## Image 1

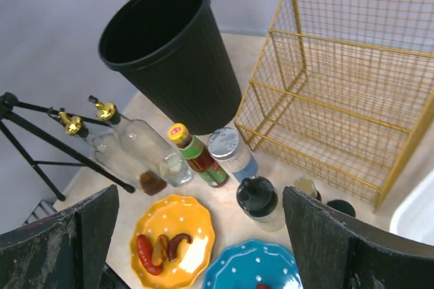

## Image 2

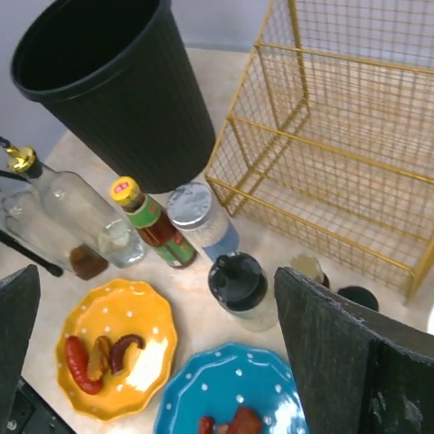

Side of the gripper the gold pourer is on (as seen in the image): left
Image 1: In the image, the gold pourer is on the left.
